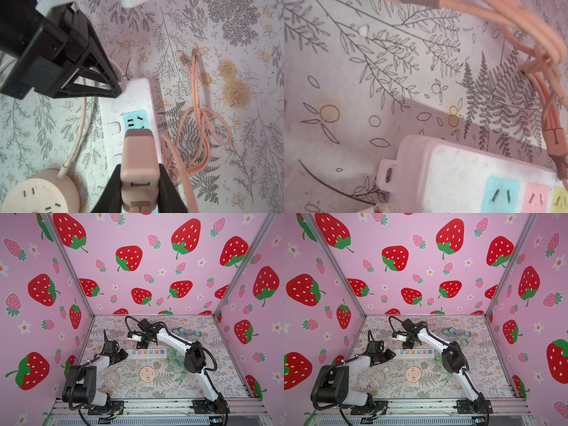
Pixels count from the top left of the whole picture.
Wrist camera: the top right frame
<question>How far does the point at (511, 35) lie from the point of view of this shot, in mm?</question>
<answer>179 mm.</answer>
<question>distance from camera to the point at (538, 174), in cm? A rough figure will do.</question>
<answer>14 cm.</answer>
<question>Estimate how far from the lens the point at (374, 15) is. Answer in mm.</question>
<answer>110 mm.</answer>
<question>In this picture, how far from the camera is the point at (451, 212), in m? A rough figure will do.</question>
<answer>0.09 m.</answer>
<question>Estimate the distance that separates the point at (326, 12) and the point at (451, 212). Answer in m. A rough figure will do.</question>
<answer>0.10 m.</answer>
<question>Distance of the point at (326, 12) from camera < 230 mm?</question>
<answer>Yep.</answer>
